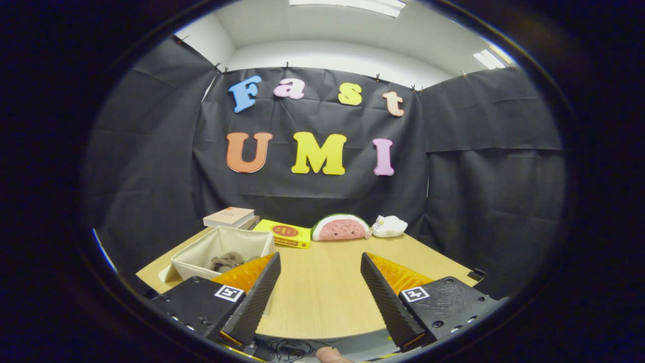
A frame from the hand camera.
Find the white fabric storage box and give the pixel. It may not be in the frame, in which case answer 'NOT_FOUND'.
221,251

What's the z-distance of the yellow book from the camera? It may not be in the frame, in which case answer 'NOT_FOUND'.
~27.5 in

In this photo, does point 322,249 lie less than 50 in from the point the shot was taken from? Reply YES or NO.
YES

Give a pixel on the watermelon-slice plush, and its distance along the optical axis in inches. It may not be in the frame, in which case answer 'NOT_FOUND'.
340,228, 30.4 in

